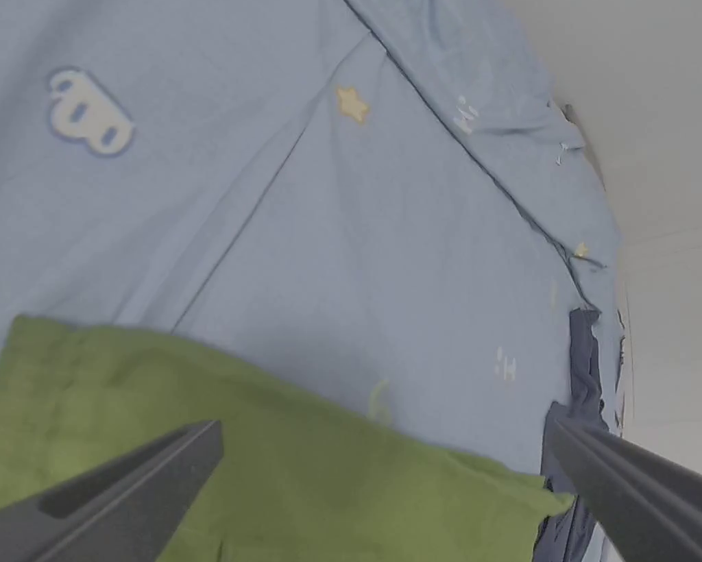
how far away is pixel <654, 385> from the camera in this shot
About 29.1 in

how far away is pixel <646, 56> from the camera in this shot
About 34.9 in

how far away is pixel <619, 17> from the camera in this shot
About 32.6 in

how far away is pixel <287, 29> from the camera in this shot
About 9.1 in

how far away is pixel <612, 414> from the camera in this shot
About 28.0 in

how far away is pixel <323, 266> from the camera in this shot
About 8.8 in

